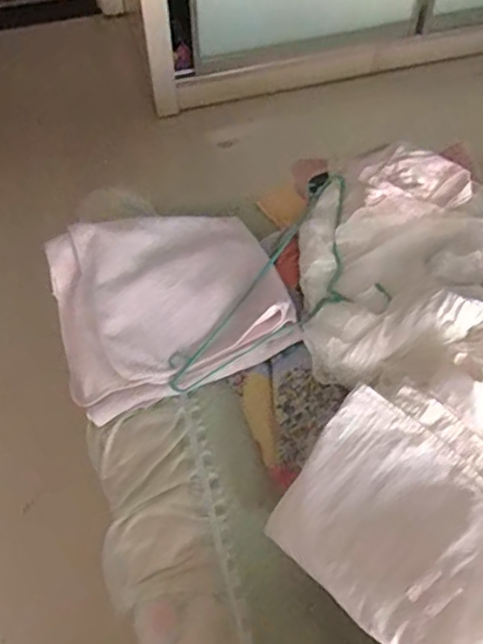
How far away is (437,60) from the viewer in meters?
2.144

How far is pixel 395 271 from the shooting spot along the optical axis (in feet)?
2.951

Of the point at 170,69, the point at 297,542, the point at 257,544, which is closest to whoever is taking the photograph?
the point at 297,542

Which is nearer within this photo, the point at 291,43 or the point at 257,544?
the point at 257,544

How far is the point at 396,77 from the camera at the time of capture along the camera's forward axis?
85.79 inches

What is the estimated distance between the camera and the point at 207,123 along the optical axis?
2.132 metres

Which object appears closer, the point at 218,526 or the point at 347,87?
the point at 218,526

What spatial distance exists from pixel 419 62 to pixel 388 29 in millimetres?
176

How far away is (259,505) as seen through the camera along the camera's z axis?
798 mm

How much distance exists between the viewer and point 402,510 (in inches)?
26.99

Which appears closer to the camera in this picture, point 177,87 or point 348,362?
point 348,362

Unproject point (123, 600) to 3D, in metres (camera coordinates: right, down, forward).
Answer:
(-0.144, 0.337, 0.762)

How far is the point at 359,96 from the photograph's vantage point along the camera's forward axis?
2203 mm

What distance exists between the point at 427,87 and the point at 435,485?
1.855m

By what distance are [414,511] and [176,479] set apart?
0.293 m

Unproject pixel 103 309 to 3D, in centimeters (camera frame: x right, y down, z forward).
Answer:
(-20.0, -1.8, 91.9)

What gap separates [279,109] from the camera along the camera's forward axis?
2.167 meters

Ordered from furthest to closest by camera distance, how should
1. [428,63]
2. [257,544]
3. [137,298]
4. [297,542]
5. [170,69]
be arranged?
1. [428,63]
2. [170,69]
3. [137,298]
4. [257,544]
5. [297,542]

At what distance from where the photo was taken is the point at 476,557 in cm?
63.4

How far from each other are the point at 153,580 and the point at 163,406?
22.5cm

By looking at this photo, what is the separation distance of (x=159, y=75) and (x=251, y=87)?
30.2 centimetres

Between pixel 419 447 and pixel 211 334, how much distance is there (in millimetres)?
329

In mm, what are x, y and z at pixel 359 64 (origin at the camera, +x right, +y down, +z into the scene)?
(387, -843, 2112)
